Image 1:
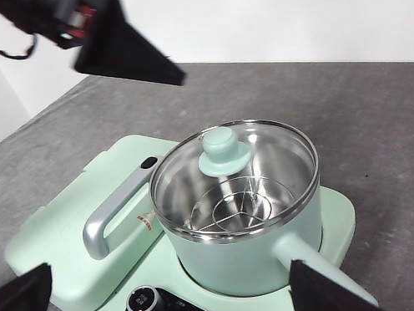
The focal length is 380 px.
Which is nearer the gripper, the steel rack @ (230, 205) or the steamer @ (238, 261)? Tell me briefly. It's the steamer.
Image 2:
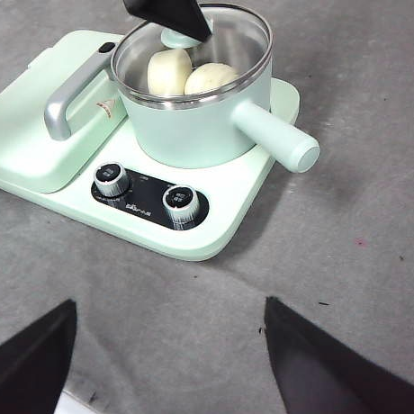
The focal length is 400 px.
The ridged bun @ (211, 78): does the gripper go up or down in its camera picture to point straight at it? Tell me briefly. Up in the wrist-cam view.
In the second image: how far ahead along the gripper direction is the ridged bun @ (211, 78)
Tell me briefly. The ridged bun @ (211, 78): 32.0 cm.
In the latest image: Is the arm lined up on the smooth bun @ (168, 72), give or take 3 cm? no
